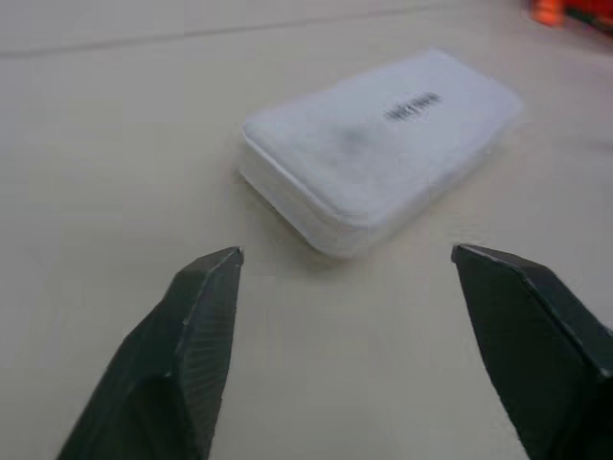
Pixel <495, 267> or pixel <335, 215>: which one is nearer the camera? pixel <495, 267>
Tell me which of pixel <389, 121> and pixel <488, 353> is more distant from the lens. pixel <389, 121>
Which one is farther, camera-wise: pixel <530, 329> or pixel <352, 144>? pixel <352, 144>
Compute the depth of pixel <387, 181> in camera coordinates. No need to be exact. about 156mm
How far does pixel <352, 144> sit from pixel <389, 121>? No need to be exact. about 29mm
